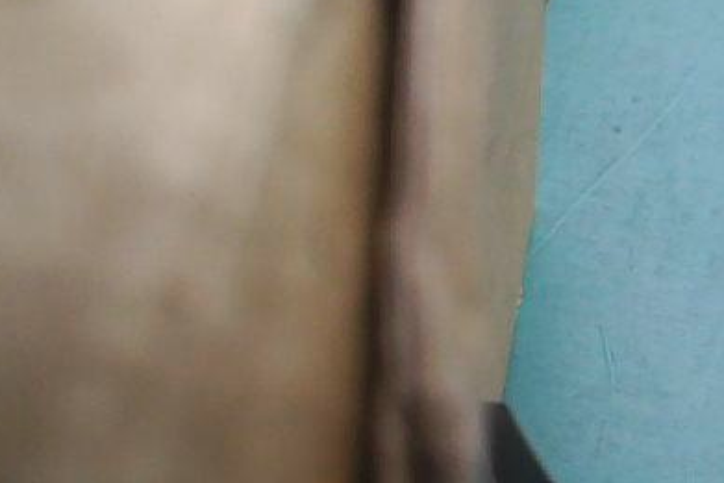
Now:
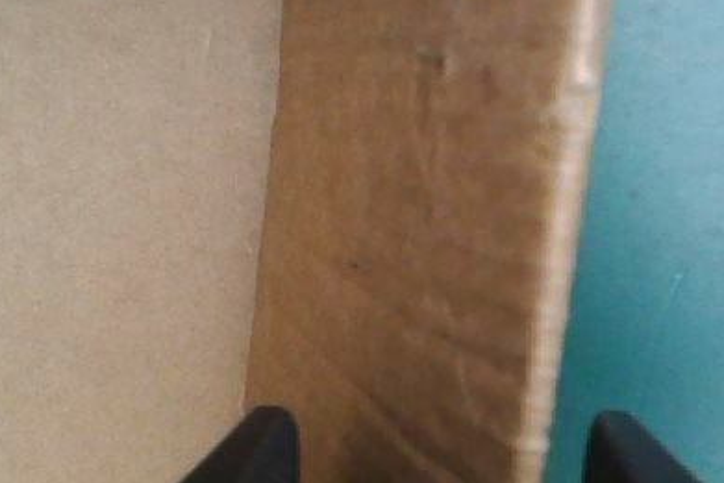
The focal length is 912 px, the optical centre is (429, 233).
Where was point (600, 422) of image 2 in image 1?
on the gripper
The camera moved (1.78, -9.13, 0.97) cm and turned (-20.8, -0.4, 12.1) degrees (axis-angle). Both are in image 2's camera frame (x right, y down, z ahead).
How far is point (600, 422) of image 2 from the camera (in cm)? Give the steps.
Same point in image 1: it moves with the camera, so can't triangulate
Depth ≈ 11.5 cm
